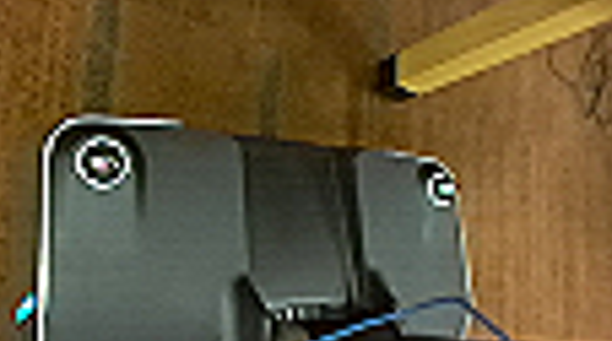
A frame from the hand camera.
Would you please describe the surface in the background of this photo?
The background is a brown surface that looks like wood.
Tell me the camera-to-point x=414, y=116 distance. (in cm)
124.2
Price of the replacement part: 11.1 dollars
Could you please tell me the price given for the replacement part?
The replacement part is priced at 11.1 dollars.
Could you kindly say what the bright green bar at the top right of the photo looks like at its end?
The bar at the top right is actually yellow rather than green, and its end is black.
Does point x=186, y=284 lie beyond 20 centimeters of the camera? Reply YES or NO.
YES
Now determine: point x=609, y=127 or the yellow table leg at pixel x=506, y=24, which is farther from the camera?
point x=609, y=127
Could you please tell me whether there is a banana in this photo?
No, there is no banana in view.
